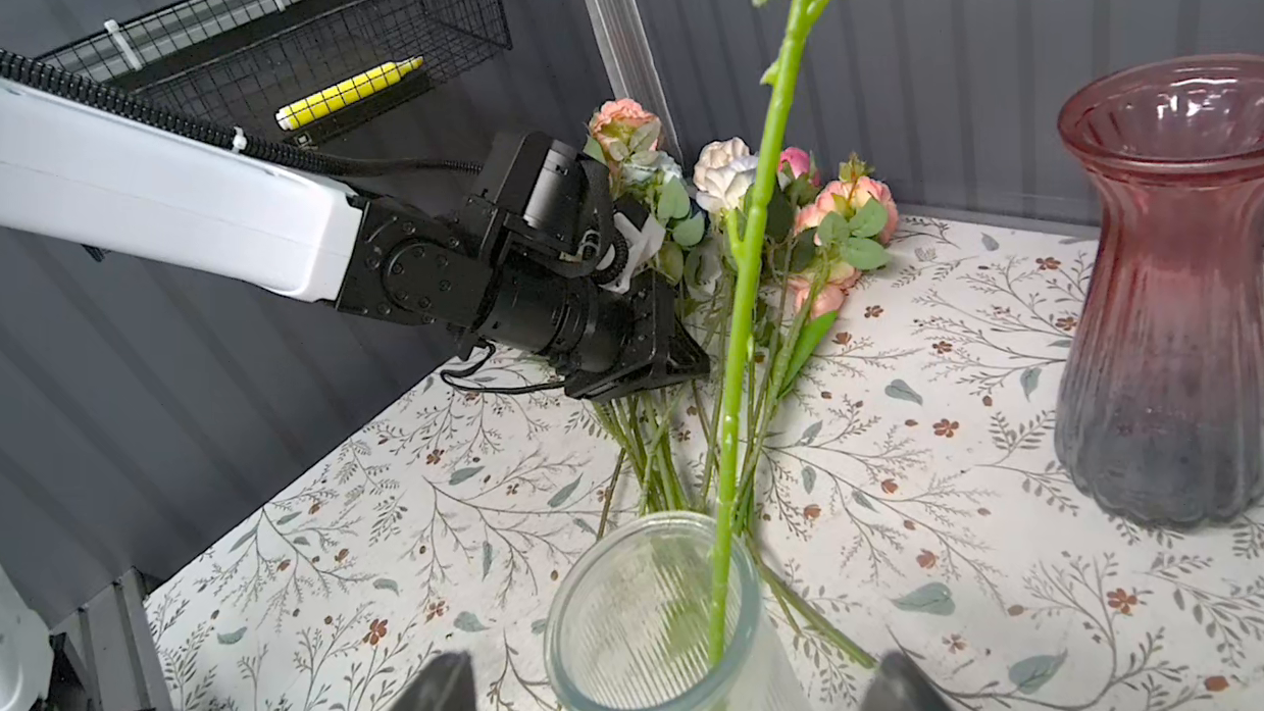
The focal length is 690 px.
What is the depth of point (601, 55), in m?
0.903
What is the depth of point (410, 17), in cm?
70.7
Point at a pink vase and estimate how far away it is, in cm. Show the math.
Location: (1186, 134)
Edges: (1120, 516), (1215, 56)
Apparent size = √((1215 − 1120)² + (516 − 56)²) = 470 px
Real size ≈ 22.3 cm
Depth = focal length × real size / apparent size = 690 × 22.3 / 470 = 32.7 cm
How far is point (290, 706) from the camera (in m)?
0.464
